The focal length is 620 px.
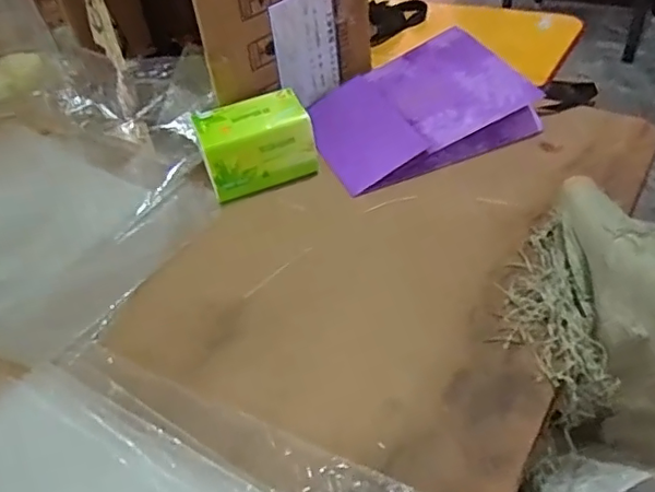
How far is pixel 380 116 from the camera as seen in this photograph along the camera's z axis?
2.580 feet

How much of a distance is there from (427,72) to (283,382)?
1.529 ft

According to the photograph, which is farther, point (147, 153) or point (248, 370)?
point (147, 153)

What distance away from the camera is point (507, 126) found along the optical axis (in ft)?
2.467

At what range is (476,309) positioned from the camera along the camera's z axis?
0.581 m

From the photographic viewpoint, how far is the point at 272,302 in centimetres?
61.1

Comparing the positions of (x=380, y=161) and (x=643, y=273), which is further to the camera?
(x=380, y=161)

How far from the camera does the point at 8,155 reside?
34.05 inches

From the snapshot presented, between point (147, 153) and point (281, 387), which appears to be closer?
point (281, 387)

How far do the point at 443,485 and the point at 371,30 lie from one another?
0.633 meters

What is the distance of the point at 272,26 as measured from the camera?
2.469 feet

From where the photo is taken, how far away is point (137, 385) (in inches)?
21.12

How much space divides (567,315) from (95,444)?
408 mm

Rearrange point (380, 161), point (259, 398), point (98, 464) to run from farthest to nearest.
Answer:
point (380, 161) > point (259, 398) > point (98, 464)

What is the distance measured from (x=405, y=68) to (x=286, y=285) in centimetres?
38.0

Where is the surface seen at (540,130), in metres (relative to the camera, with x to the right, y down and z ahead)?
(0.266, -0.144, 0.770)

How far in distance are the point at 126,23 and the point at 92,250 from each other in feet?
1.515

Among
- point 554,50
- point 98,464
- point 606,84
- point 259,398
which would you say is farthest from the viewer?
point 606,84

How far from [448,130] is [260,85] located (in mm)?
241

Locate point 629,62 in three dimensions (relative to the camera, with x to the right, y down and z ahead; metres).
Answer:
(0.975, -0.591, 1.993)

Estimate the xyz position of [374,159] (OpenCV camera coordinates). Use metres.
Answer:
(0.057, -0.105, 0.746)

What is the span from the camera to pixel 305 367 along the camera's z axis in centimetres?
56.0

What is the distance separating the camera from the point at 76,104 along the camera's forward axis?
828 mm
